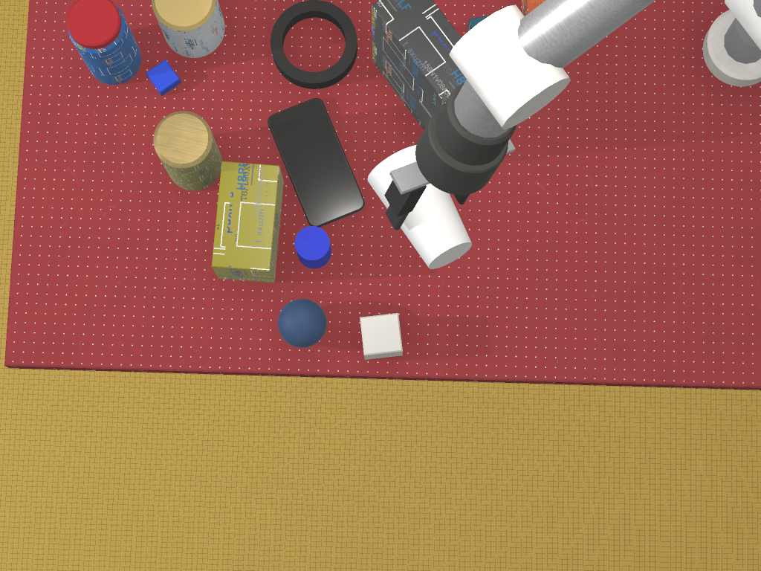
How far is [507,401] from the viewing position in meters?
2.584

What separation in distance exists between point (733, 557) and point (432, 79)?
1.168 metres

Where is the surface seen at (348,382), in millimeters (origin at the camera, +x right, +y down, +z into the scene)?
(-51, 157, 2590)

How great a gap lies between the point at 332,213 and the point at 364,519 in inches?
31.70

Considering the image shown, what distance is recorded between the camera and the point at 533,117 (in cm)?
191.9

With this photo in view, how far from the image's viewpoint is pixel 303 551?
2546mm

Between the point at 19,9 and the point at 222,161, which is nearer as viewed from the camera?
the point at 222,161

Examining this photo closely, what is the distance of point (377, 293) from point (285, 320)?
0.402ft

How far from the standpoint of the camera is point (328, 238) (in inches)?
72.41

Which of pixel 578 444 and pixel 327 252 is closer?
pixel 327 252

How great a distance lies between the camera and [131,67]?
1.894m

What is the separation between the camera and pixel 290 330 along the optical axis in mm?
1825

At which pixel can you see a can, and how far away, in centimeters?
[188, 150], 178.8 centimeters

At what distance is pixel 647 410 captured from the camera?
101.64 inches

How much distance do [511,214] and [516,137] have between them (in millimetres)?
94

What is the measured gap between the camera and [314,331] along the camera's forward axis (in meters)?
1.828

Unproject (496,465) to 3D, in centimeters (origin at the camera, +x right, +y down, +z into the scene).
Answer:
(18.5, 28.9, 256.7)

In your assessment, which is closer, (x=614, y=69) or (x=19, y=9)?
(x=614, y=69)
